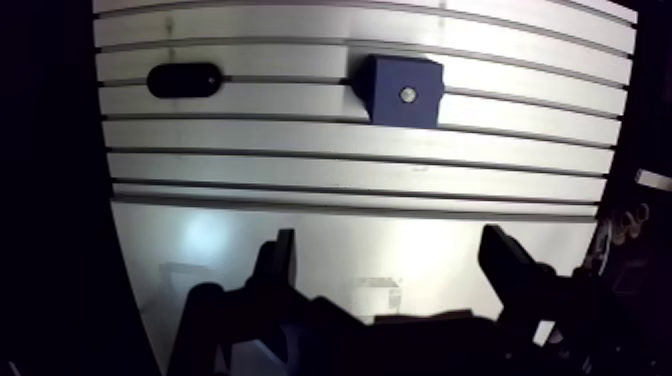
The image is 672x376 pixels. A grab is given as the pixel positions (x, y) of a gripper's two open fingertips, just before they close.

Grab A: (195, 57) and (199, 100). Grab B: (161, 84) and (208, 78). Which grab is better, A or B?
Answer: A

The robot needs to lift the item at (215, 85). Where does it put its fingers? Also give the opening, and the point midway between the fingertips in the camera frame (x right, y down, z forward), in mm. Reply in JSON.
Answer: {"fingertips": [[183, 55], [185, 106]], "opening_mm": 69, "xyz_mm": [-179, -144, 465]}

